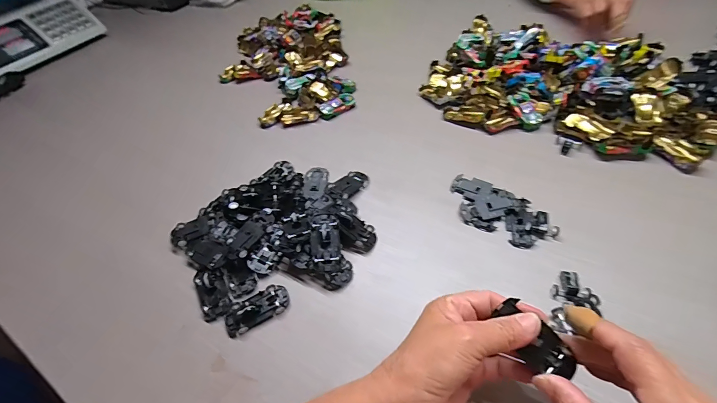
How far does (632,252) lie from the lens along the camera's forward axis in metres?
0.35

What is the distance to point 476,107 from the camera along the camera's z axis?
52.5cm

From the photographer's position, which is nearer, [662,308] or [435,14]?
[662,308]

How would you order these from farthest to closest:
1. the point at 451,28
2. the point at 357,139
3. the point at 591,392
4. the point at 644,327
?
the point at 451,28, the point at 357,139, the point at 644,327, the point at 591,392

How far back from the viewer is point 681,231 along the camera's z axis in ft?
1.20

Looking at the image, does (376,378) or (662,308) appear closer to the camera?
(376,378)

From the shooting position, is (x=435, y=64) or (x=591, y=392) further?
(x=435, y=64)

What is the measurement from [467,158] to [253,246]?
1.010ft

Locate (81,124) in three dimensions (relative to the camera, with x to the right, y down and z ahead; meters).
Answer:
(-0.774, -0.215, 0.969)

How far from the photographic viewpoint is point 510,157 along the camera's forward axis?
47.3 centimetres

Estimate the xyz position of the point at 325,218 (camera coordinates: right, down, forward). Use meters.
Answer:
(-0.036, 0.019, 0.376)

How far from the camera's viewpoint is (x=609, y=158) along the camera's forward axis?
1.451ft

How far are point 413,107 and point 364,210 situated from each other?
0.23m

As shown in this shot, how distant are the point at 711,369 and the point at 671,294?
0.210 ft

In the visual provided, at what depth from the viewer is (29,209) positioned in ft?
3.15

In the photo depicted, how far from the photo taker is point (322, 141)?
555 mm

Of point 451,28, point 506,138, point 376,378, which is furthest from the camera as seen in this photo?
point 451,28

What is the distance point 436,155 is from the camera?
50.5 cm

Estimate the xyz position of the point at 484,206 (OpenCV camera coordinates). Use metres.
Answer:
(0.145, 0.006, 0.400)

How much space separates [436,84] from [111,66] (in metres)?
0.90

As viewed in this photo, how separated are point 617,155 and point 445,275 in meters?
0.28

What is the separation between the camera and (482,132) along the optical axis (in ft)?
1.66

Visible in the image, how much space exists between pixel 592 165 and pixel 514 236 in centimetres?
16.6
